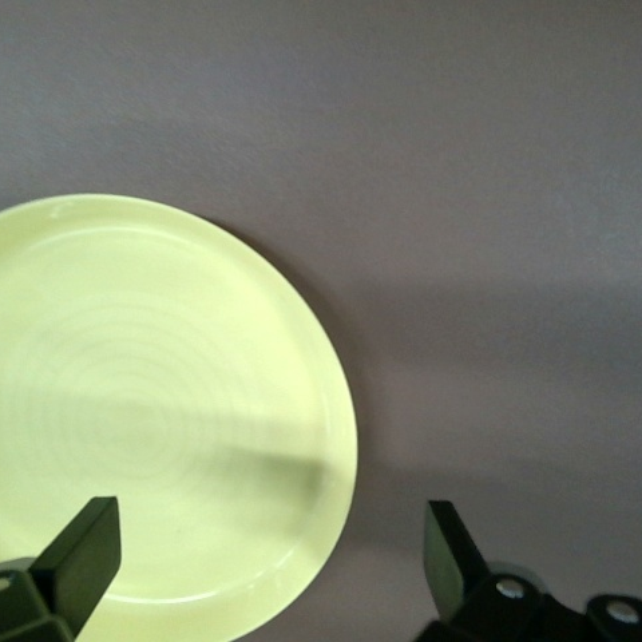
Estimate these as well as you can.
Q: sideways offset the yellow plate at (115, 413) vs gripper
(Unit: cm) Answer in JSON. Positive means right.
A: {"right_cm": -6.8}
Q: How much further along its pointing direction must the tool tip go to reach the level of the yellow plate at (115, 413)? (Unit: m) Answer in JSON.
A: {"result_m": 0.048}
